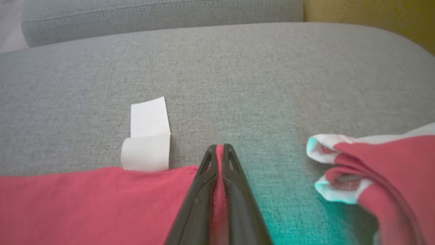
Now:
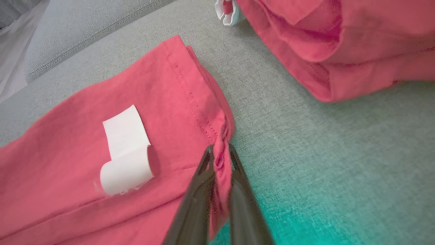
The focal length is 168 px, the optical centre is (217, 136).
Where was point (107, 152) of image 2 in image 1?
moved
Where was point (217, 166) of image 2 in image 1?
moved
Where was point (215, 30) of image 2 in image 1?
[292, 164]
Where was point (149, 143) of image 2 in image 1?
moved
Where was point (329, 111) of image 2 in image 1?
out of view
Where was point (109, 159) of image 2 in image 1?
moved
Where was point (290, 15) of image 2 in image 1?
out of view
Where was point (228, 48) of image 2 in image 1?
[303, 227]
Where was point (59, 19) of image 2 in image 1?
out of view
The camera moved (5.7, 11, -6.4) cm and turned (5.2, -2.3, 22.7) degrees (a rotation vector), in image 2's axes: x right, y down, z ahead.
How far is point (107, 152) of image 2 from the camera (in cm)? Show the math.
Same point in image 1: it moved, so can't triangulate
Estimated depth ≈ 10.5 cm
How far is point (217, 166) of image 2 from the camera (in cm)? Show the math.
Same point in image 1: it moved, so can't triangulate
Estimated depth ≈ 8.5 cm
